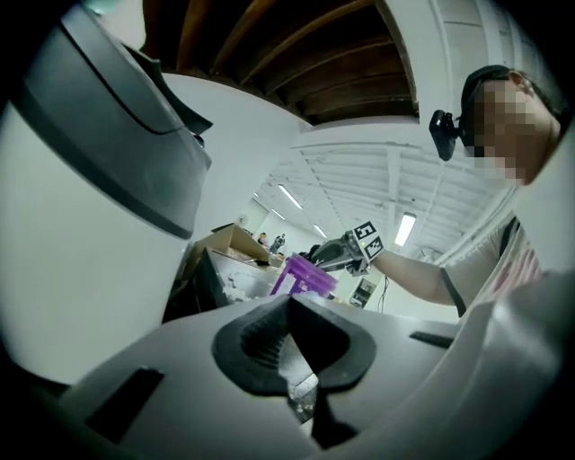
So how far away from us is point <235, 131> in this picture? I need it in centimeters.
Roughly 105.2 centimeters.
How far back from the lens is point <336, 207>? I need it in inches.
Estimated at 135.8 inches.
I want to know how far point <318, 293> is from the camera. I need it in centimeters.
Its depth is about 31.9 centimeters.
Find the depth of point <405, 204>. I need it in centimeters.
Depth: 167.8 centimeters.
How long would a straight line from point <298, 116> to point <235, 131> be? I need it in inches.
~31.3 inches
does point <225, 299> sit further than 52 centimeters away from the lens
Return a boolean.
False
